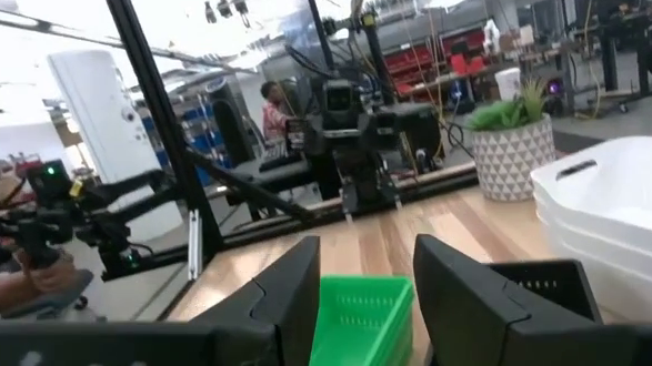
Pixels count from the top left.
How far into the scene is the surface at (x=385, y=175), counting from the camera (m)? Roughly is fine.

0.82 metres

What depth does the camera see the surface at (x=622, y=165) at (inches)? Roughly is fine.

16 inches

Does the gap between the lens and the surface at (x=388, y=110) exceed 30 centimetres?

Yep

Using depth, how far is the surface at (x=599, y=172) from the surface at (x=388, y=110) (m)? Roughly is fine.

0.31 metres

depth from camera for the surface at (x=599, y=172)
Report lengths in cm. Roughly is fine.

40 centimetres

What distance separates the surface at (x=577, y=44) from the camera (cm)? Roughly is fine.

398 centimetres

